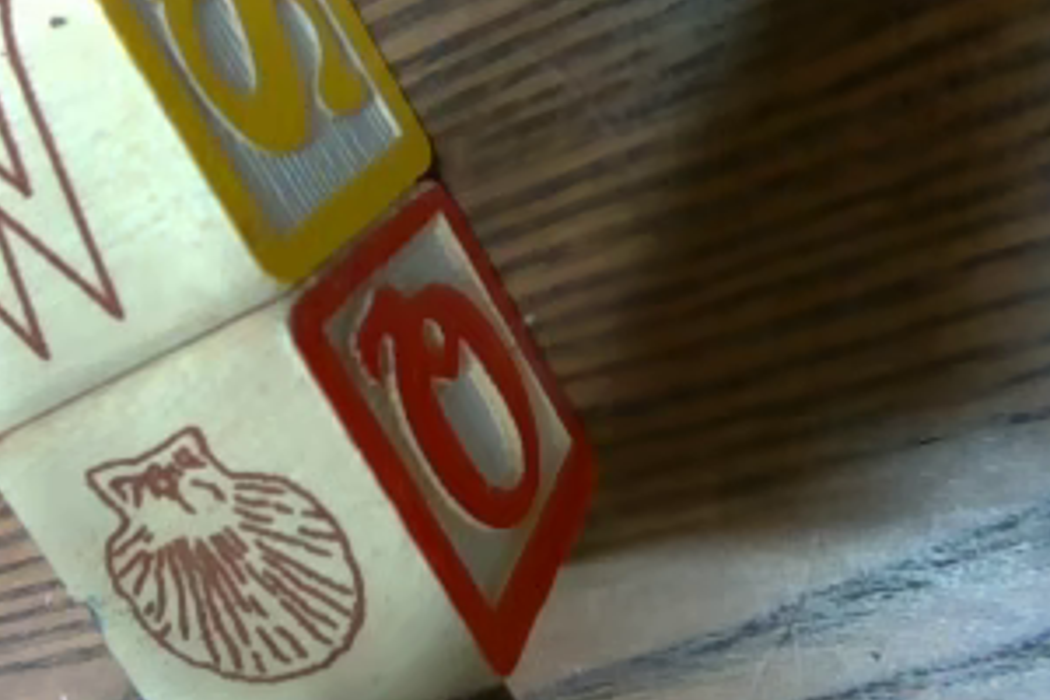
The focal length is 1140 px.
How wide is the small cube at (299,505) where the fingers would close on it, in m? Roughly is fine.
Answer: ~0.04 m
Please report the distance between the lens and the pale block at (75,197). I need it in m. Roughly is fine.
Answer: ~0.07 m
